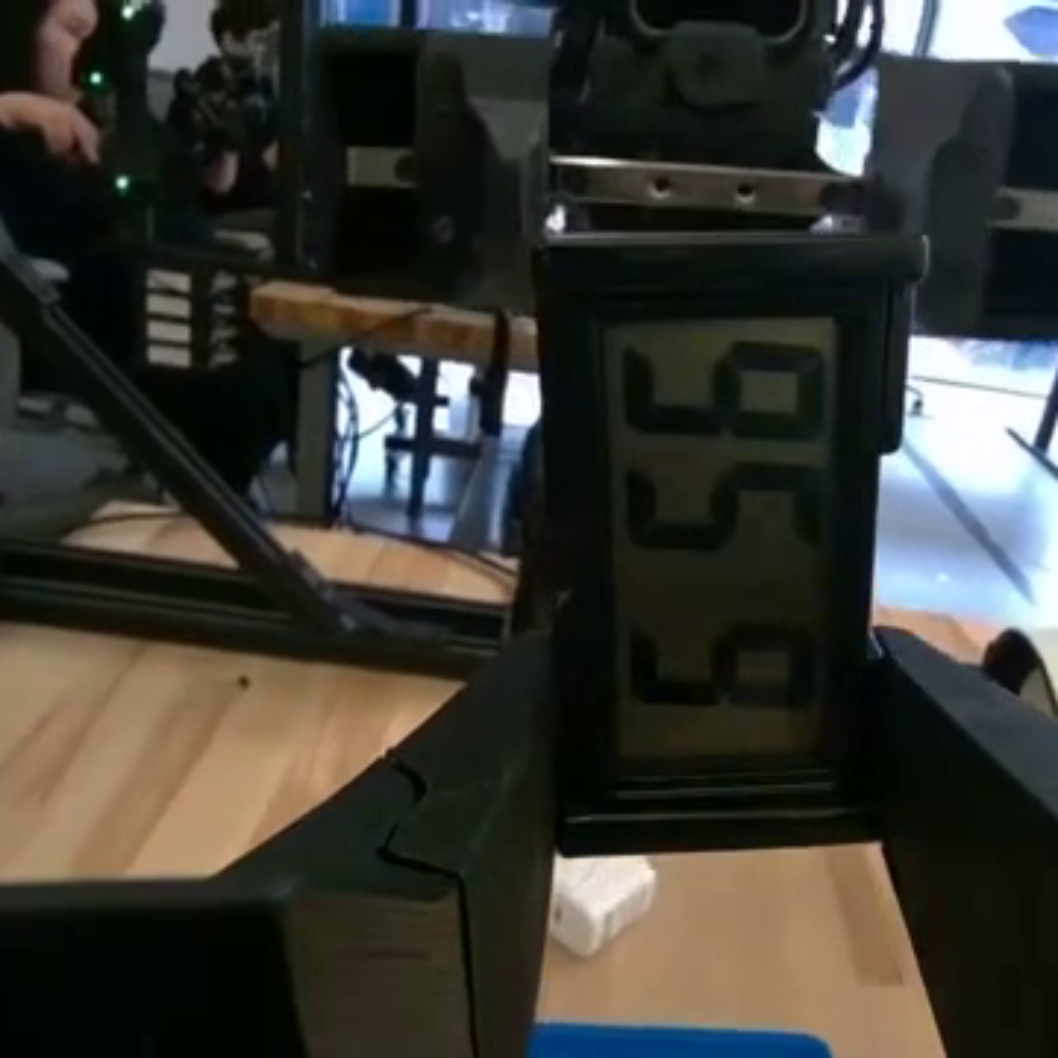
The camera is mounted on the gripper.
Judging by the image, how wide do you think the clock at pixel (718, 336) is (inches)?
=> 1.2 inches
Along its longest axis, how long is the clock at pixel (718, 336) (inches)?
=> 2.2 inches end to end.
